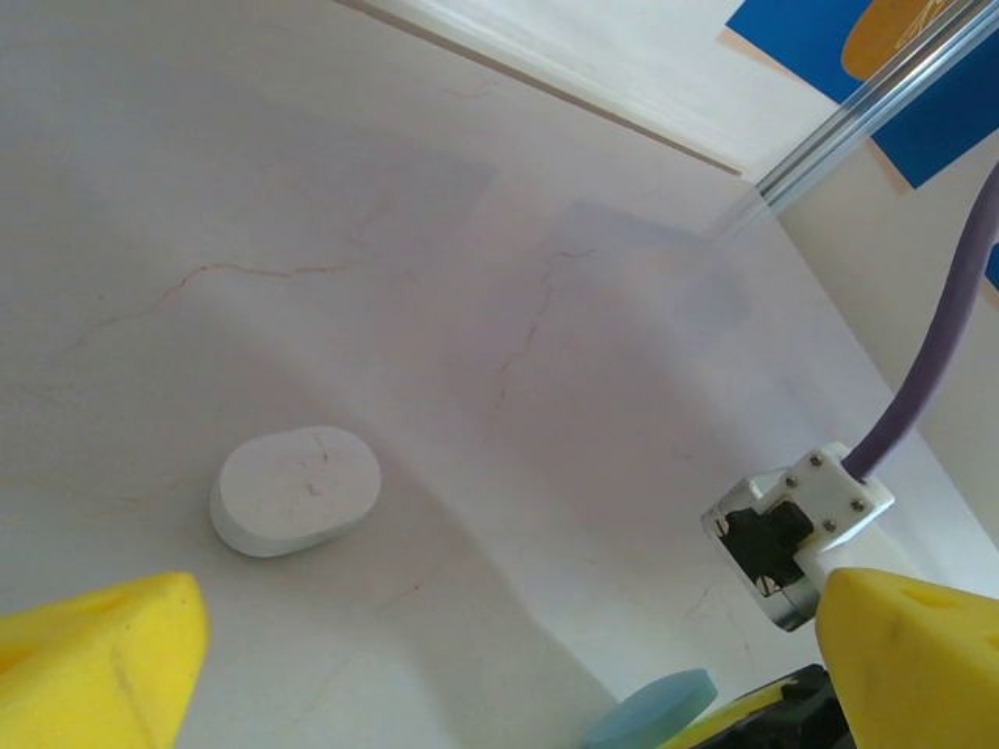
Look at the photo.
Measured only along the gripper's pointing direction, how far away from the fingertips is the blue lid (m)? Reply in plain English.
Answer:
Ignoring sideways offset, the blue lid is ahead of the fingertips along the gripper's axis by 0.076 meters.
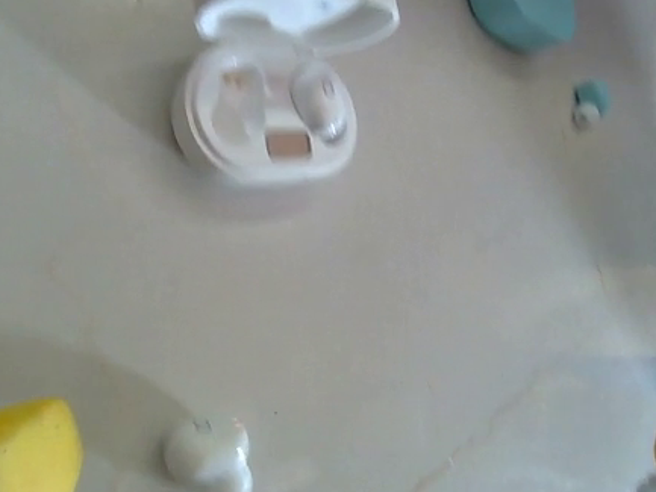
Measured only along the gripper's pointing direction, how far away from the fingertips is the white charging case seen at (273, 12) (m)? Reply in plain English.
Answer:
Ignoring sideways offset, the white charging case is ahead of the fingertips along the gripper's axis by 0.095 meters.
